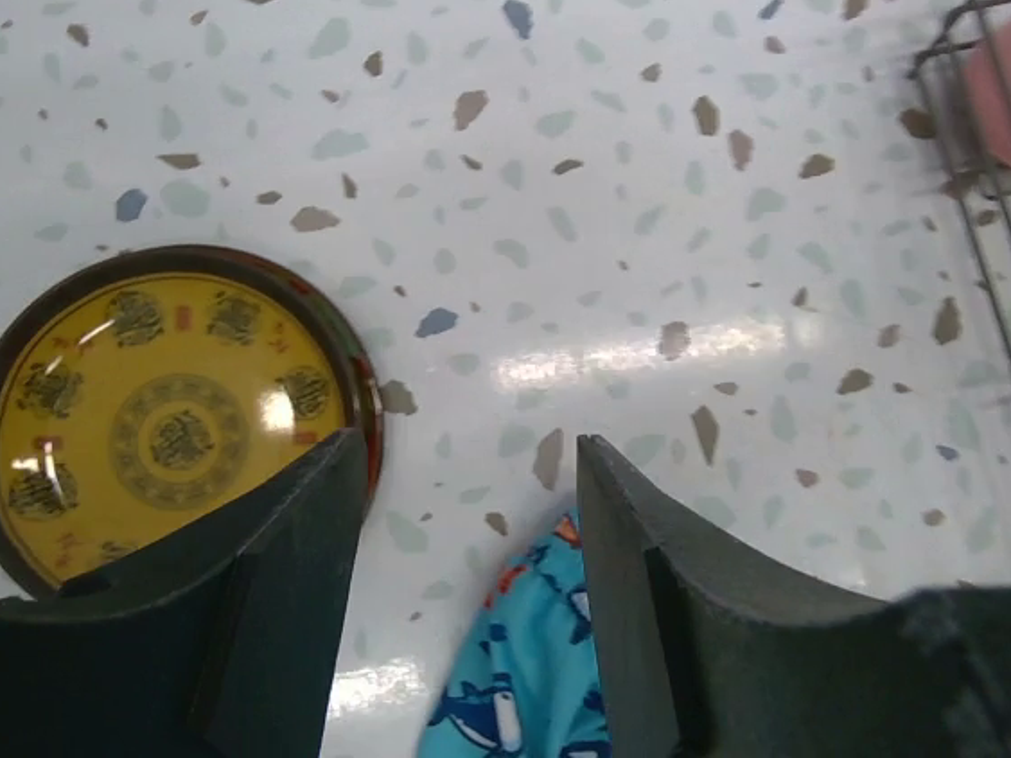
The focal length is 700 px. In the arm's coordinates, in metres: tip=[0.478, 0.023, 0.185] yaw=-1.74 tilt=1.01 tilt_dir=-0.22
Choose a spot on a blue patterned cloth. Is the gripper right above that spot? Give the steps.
Blue patterned cloth: pixel (523, 690)
Going straight down, the gripper lands at: (454, 450)
Error right in the picture ≈ 0.027 m
Error up in the picture ≈ -0.091 m
Picture right, in the arm's axes = (cos(yaw), sin(yaw)) = (cos(-1.74), sin(-1.74)) = (-0.168, -0.986)
Picture up, in the arm's axes = (-sin(yaw), cos(yaw)) = (0.986, -0.168)
Move = error right × picture right + error up × picture up = 0.027 × (-0.168, -0.986) + (-0.091) × (0.986, -0.168) = (-0.094, -0.011) m
New position = tip + move = (0.478, 0.023) + (-0.094, -0.011) = (0.384, 0.012) m
Length of the move = √((-0.094)² + (-0.011)²) = 0.095 m
Lined up (within 0.02 m)? 0.095 ≥ 0.02, so no
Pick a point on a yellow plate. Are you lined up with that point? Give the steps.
Yellow plate: pixel (171, 376)
Going straight down, the gripper lands at: (454, 450)
Error right in the picture ≈ -0.119 m
Error up in the picture ≈ 0.030 m
Picture right, in the arm's axes = (cos(yaw), sin(yaw)) = (cos(-1.74), sin(-1.74)) = (-0.168, -0.986)
Picture up, in the arm's axes = (-sin(yaw), cos(yaw)) = (0.986, -0.168)
Move = error right × picture right + error up × picture up = -0.119 × (-0.168, -0.986) + 0.030 × (0.986, -0.168) = (0.050, 0.112) m
New position = tip + move = (0.478, 0.023) + (0.050, 0.112) = (0.528, 0.135) m
Length of the move = √(0.050² + 0.112²) = 0.123 m
Lined up (within 0.02 m)? 0.123 ≥ 0.02, so no
